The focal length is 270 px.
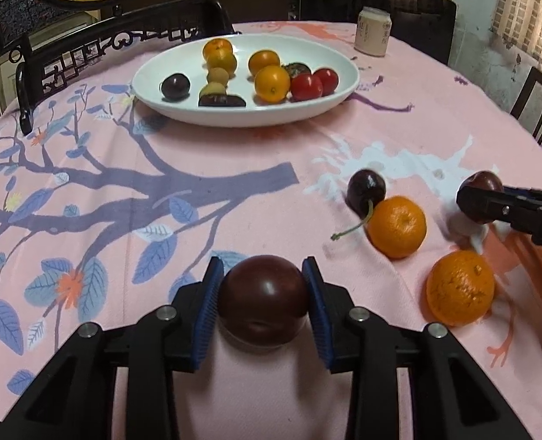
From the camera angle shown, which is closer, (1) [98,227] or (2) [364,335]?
(2) [364,335]

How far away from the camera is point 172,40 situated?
1.204ft

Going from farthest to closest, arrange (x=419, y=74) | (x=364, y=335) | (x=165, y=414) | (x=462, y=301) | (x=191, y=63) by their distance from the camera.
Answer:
1. (x=419, y=74)
2. (x=191, y=63)
3. (x=462, y=301)
4. (x=364, y=335)
5. (x=165, y=414)

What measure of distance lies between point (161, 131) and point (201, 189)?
89mm

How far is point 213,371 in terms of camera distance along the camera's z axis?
11.4 centimetres

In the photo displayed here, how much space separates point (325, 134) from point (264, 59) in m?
0.121

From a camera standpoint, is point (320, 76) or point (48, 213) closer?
point (48, 213)

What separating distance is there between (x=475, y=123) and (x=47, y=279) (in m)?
0.495

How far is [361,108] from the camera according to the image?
0.266 m

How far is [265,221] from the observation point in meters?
0.170

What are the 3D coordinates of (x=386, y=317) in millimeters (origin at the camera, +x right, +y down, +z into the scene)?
(64, 55, 132)

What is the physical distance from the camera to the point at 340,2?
1791mm

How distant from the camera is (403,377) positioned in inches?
4.40

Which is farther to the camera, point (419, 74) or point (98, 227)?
point (419, 74)

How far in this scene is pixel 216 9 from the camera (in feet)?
1.165

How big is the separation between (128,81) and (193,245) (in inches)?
11.47

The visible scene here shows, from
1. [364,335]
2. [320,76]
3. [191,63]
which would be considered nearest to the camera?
[364,335]

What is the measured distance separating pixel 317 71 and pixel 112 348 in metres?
0.277

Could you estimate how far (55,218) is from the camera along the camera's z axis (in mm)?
159

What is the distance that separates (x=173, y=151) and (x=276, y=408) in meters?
0.199

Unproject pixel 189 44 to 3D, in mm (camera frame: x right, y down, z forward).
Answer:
(-116, -250, 311)

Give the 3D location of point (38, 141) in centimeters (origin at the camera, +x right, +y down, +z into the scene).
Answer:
(-28.0, -8.6, 22.0)

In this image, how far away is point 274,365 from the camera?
0.387ft
